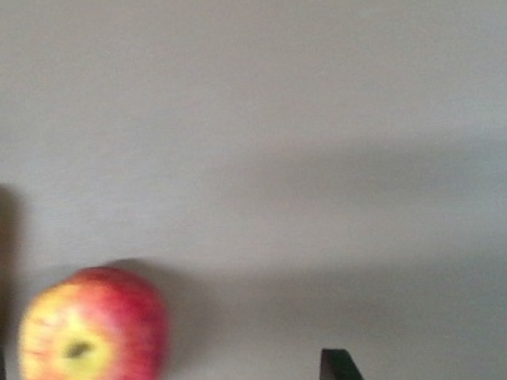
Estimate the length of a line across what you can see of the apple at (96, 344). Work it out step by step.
Actual span ≈ 6.7 cm
Endpoints: (18, 344), (167, 344)
Span in pixels = 167 - 18 = 149 px
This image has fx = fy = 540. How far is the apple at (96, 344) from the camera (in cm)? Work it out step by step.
Depth = focal length · actual span / span in pixels = 540 · 6.7 / 149 = 24.3 cm
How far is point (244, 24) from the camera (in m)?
0.298
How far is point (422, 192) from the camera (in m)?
0.284
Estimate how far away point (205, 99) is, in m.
0.298
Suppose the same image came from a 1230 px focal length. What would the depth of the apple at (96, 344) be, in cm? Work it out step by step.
Depth = focal length · actual span / span in pixels = 1230 · 6.7 / 149 = 55.3 cm
